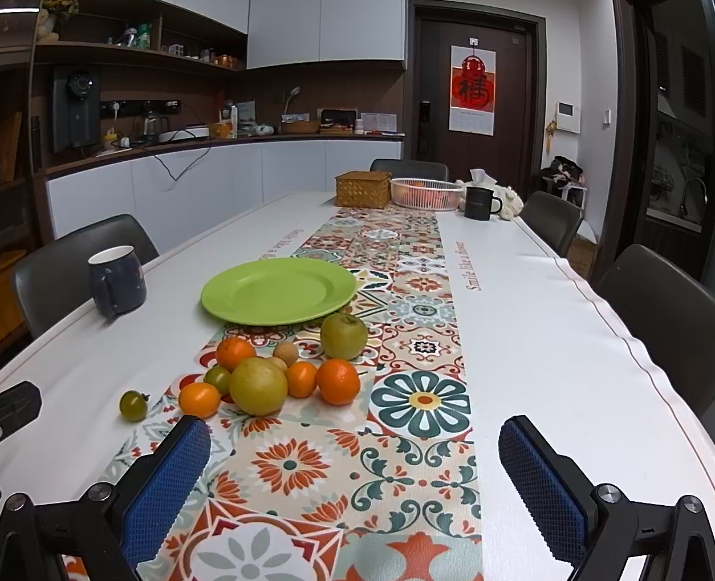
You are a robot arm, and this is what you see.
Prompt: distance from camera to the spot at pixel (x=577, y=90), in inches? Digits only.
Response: 71.4

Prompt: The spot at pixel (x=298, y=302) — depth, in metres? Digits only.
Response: 0.472

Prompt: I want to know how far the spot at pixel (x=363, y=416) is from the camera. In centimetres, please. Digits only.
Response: 28.8

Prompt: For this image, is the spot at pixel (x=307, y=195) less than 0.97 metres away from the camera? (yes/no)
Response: No

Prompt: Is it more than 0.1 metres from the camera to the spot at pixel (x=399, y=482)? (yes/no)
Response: Yes

